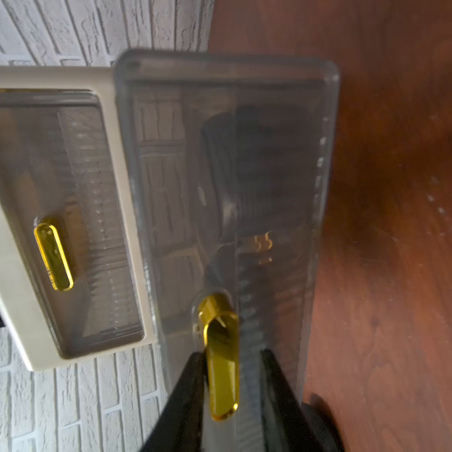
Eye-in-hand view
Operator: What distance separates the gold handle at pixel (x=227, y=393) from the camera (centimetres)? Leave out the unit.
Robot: 9.3
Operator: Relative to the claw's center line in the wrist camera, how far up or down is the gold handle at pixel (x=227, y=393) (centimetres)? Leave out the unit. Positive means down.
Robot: 0.6
